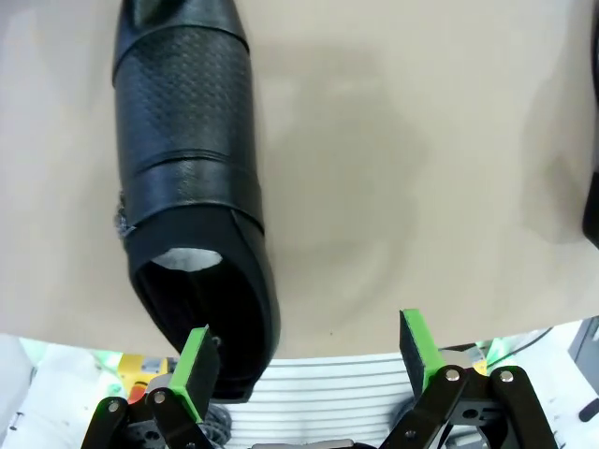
### What is the direct line distance between the spot at (x=592, y=201) and the spot at (x=344, y=236)?
(A) 46 cm (B) 25 cm
B

### The spot at (x=344, y=236) is how far from the camera?
(A) 11 cm (B) 25 cm
B

### What's the distance to the spot at (x=240, y=270) from the camera position?
(A) 5 cm (B) 25 cm (C) 14 cm (D) 8 cm
C

### Looking at this photo, what's the depth of the spot at (x=592, y=201)?
(A) 24 cm (B) 50 cm
A

### What depth does the camera see the spot at (x=212, y=246) at?
(A) 13 cm (B) 27 cm (C) 55 cm
A

### Which sits further from the lens, the spot at (x=412, y=296) or the spot at (x=191, y=164)?
(A) the spot at (x=191, y=164) (B) the spot at (x=412, y=296)
B

### distance camera the spot at (x=313, y=82)
(A) 51 cm (B) 80 cm (C) 20 cm (D) 32 cm
C

